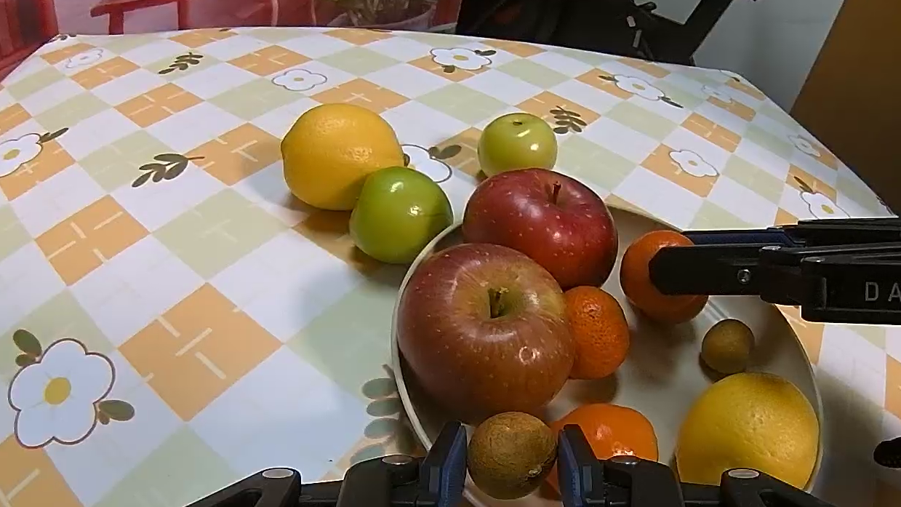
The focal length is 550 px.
Q: If the camera's view of one object were obstructed by the other after lining them up, which would be getting obstructed, the yellow citrus fruit at 335,145 or the small brown fruit at 513,447?
A: the yellow citrus fruit
Q: If the arm adds an item to the right end of the row formed by the yellow citrus fruit at 335,145 and the red apple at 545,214, which one does it go next to, the yellow citrus fruit at 335,145 or the red apple?
A: the red apple
Q: A vertical partition drawn in the image halfway between the yellow citrus fruit at 335,145 and the small brown fruit at 513,447 splits the picture in two. Which part holds the yellow citrus fruit at 335,145: left or right?
A: left
Q: If a depth cutoff kept only the closer of the small brown fruit at 513,447 and the red apple, would the small brown fruit at 513,447 be cut out?
A: no
